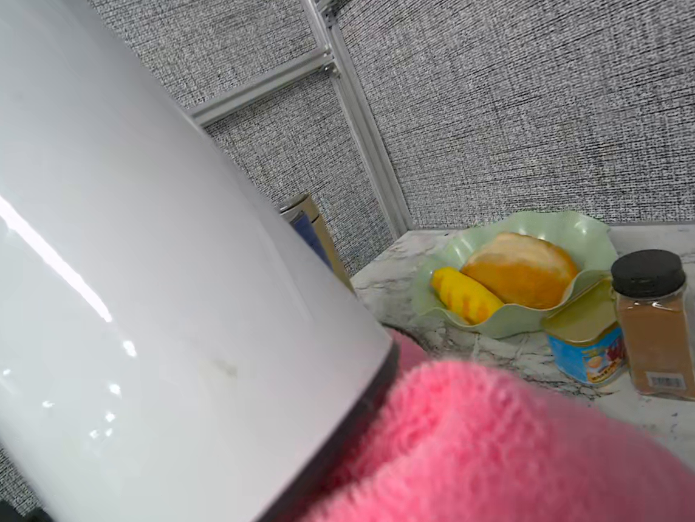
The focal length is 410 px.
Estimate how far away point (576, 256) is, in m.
0.49
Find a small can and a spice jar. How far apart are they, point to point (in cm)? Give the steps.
Small can: at (583, 331), depth ≈ 36.5 cm
Spice jar: at (656, 318), depth ≈ 30.0 cm
Difference across the image ≈ 2.2 cm
Depth difference = 36.5 - 30.0 = 6.5 cm
Distance = √(difference across the image² + depth difference²) = √(2.2² + 6.5²) = 6.9 cm
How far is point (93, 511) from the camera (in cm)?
6.0
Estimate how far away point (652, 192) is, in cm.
53.6
